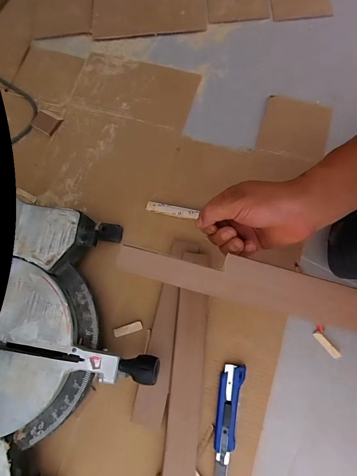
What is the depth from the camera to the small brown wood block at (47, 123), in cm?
64.9
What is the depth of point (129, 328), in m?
0.518
